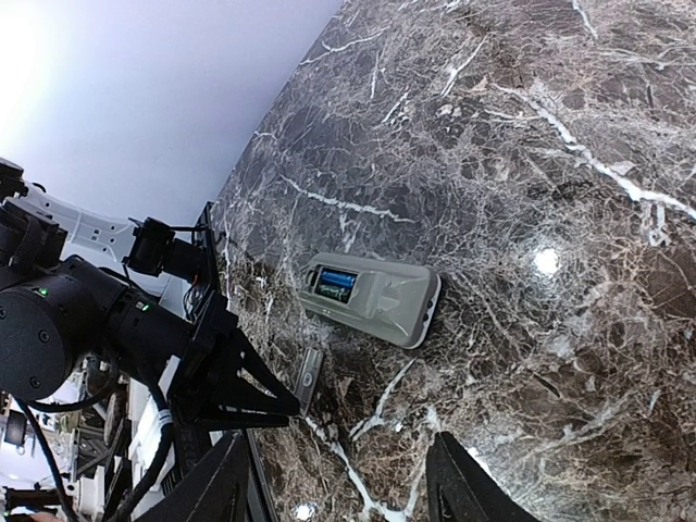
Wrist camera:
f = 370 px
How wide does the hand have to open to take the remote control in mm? About 48 millimeters, judging by the image.
